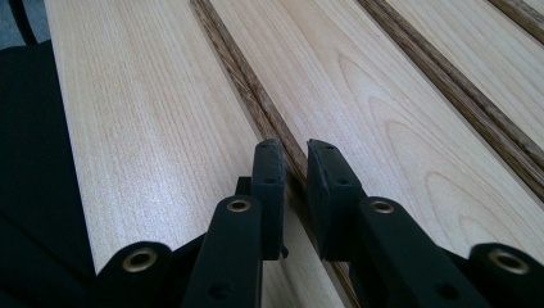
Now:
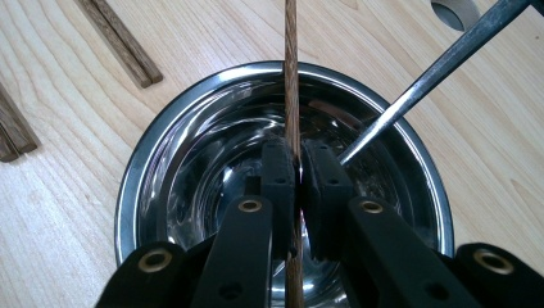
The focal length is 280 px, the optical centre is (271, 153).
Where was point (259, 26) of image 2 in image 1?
out of view
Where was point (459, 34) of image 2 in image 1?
out of view
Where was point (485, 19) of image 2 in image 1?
out of view
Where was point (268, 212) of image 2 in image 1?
on the gripper
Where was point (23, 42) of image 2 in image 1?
out of view
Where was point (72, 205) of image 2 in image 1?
out of view
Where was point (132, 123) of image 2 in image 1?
out of view
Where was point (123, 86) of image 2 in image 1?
out of view
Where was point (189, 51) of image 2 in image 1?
out of view
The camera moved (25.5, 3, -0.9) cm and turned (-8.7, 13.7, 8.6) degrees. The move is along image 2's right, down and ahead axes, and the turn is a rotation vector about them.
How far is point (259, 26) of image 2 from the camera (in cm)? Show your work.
Same point in image 1: out of view, so can't triangulate
Depth ≈ 20.1 cm
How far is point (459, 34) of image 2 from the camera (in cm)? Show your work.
Same point in image 1: out of view, so can't triangulate
Depth ≈ 24.2 cm
